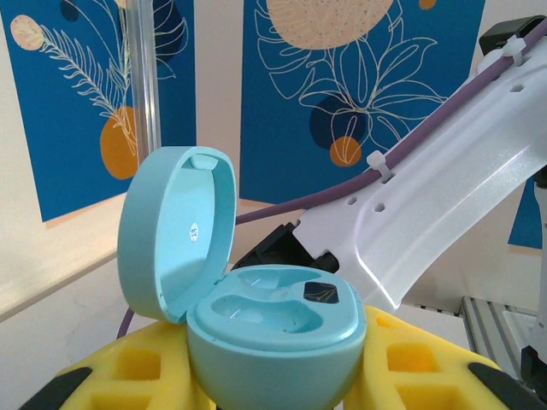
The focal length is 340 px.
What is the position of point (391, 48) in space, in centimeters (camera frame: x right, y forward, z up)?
(20.6, 58.5, 27.2)

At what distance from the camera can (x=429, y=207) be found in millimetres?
164

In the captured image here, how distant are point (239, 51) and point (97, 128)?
328mm

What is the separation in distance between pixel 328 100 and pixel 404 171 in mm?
509

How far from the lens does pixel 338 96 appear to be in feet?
2.094

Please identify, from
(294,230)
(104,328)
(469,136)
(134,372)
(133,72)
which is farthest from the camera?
(133,72)

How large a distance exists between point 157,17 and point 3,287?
596 mm

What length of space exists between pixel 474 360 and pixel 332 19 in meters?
0.656

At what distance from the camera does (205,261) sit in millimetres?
101

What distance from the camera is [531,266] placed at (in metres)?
0.605

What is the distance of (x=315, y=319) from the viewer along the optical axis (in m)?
0.070

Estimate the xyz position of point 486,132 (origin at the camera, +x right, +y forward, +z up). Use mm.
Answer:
(104, 163, 34)

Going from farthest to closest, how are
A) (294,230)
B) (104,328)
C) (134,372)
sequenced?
(104,328) → (294,230) → (134,372)

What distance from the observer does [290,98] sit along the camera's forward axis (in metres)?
0.672

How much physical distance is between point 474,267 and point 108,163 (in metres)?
0.773

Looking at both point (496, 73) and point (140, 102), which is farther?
point (140, 102)

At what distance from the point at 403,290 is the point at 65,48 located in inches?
26.71

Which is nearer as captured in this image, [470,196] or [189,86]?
[470,196]

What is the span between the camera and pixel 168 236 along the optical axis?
0.081 m

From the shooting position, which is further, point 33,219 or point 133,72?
point 133,72

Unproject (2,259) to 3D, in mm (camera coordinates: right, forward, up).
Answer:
(-439, 538, -91)

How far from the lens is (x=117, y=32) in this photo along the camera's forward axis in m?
0.684

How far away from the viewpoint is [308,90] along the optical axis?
2.148ft
